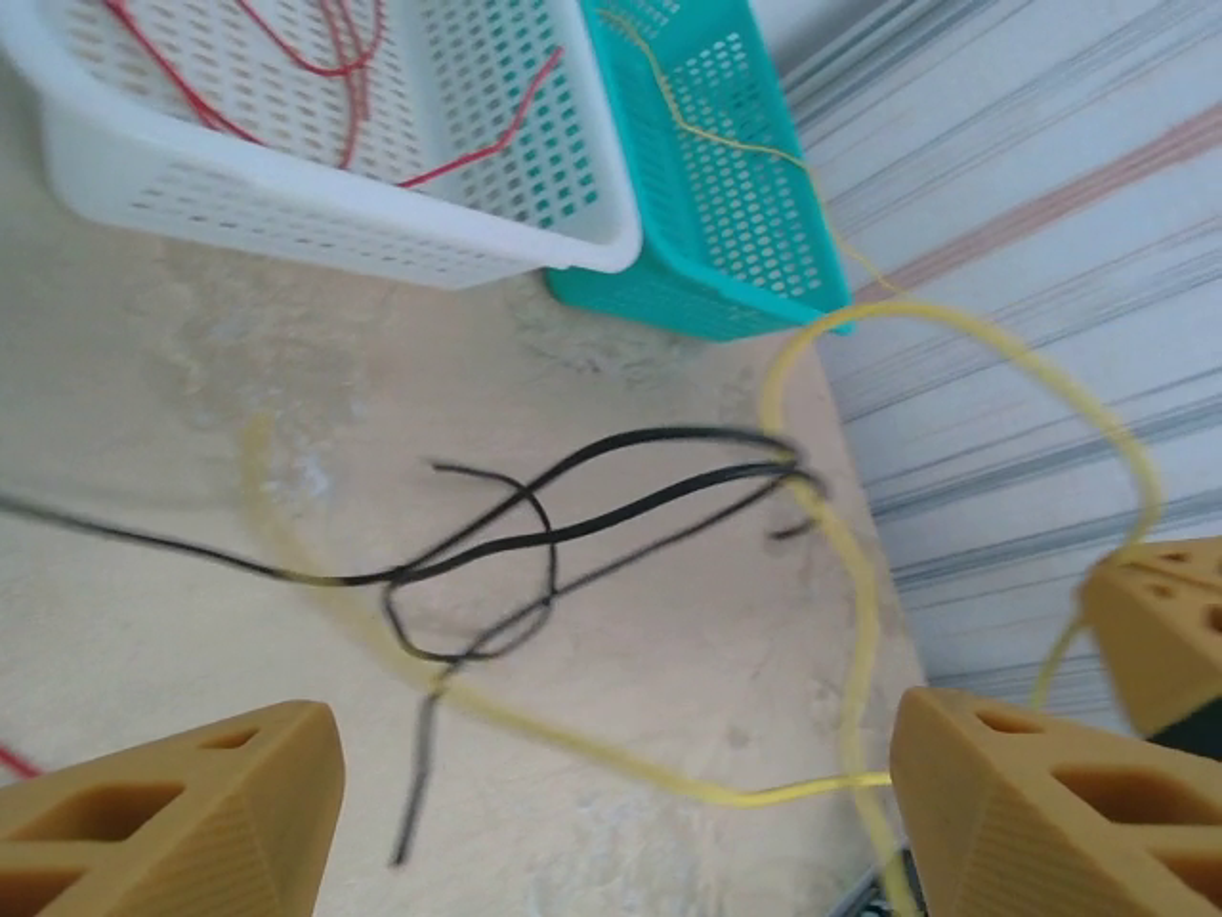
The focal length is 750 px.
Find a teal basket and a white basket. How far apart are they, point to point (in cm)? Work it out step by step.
Teal basket: pixel (722, 277), depth: about 43.0 cm
White basket: pixel (422, 75), depth: about 44.2 cm
Offset in the image plane: about 21.6 cm
Depth offset = 44.2 - 43.0 = 1.2 cm
Distance = sqrt(offset in the image plane^2 + depth offset^2) = sqrt(21.6^2 + 1.2^2) = 21.6 cm
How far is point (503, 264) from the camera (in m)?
0.37
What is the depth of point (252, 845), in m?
0.07
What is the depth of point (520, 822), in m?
0.34
